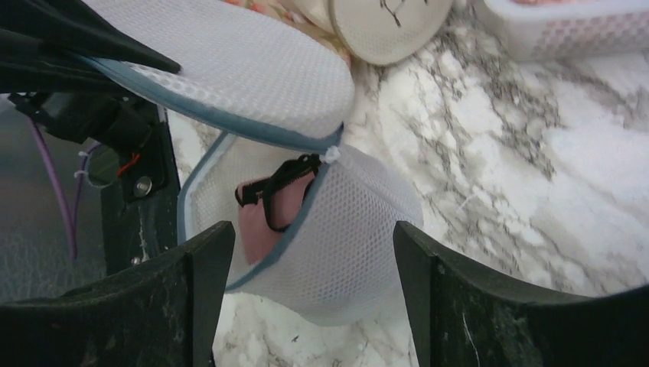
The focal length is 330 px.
Determine whether the laundry bag seen at [262, 84] is within 4.9cm of the end-effector fingertips.
no
